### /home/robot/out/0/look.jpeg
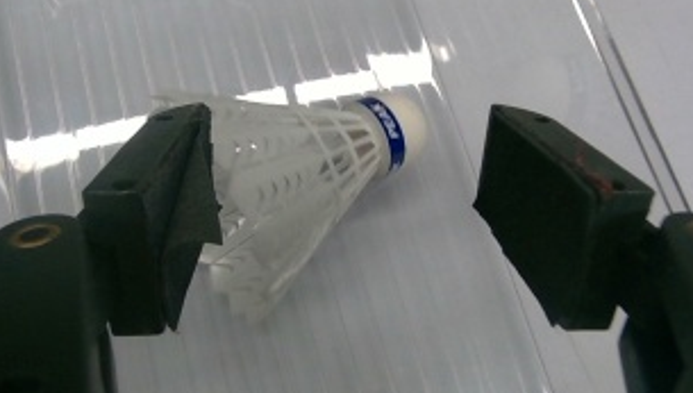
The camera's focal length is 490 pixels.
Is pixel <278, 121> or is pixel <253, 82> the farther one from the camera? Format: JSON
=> {"estimate": "pixel <253, 82>"}
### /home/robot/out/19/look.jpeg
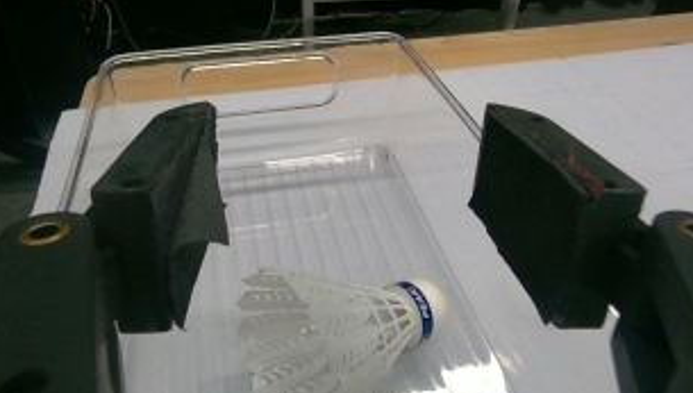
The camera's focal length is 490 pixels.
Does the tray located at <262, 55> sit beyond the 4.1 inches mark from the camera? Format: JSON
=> {"estimate": true}
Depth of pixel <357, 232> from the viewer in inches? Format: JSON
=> {"estimate_in": 10.4}
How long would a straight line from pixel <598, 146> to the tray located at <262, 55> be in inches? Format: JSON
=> {"estimate_in": 8.9}
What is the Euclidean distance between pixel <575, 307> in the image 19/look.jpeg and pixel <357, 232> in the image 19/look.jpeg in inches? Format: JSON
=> {"estimate_in": 7.1}
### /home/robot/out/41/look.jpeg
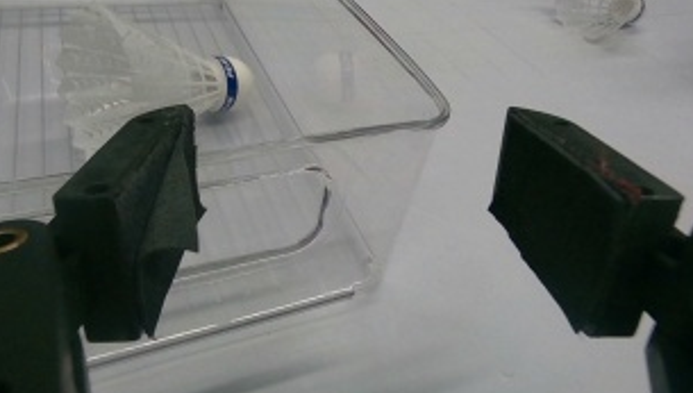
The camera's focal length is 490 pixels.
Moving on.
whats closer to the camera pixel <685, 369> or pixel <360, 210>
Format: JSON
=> {"estimate": "pixel <685, 369>"}
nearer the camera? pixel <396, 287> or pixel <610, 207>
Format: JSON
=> {"estimate": "pixel <610, 207>"}
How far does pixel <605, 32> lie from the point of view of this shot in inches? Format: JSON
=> {"estimate_in": 15.5}
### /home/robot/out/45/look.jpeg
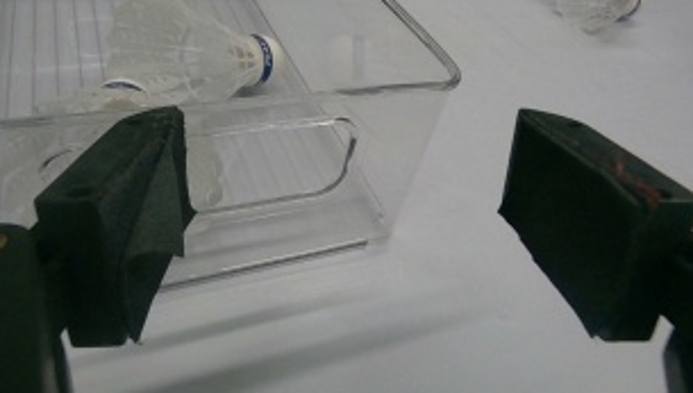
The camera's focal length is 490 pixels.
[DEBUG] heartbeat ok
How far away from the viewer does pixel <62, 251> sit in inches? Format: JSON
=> {"estimate_in": 2.8}
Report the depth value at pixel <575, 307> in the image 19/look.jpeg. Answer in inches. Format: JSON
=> {"estimate_in": 3.4}
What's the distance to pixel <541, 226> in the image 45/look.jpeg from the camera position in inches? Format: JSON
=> {"estimate_in": 3.9}
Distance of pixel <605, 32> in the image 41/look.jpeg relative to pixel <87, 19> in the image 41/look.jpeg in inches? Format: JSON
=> {"estimate_in": 14.9}
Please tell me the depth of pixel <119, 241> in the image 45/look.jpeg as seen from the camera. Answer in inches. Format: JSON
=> {"estimate_in": 3.0}
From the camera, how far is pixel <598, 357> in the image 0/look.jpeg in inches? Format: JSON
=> {"estimate_in": 6.9}
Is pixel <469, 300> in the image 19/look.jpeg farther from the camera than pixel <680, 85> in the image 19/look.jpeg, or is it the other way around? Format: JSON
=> {"estimate": "pixel <680, 85> in the image 19/look.jpeg"}
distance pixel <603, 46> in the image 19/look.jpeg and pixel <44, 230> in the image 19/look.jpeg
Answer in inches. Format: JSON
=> {"estimate_in": 20.2}
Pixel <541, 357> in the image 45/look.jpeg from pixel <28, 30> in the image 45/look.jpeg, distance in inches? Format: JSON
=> {"estimate_in": 11.7}
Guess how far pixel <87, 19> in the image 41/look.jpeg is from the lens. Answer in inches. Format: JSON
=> {"estimate_in": 7.0}
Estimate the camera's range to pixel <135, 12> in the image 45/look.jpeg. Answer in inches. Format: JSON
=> {"estimate_in": 7.9}
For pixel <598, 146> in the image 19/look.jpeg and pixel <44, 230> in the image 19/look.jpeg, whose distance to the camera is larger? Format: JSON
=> {"estimate": "pixel <598, 146> in the image 19/look.jpeg"}
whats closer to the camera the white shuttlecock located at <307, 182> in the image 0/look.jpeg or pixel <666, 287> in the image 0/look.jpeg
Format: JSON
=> {"estimate": "pixel <666, 287> in the image 0/look.jpeg"}
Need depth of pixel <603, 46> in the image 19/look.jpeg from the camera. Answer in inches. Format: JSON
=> {"estimate_in": 18.5}
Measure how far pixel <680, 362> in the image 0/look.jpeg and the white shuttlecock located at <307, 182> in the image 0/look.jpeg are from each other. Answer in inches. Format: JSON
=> {"estimate_in": 3.8}
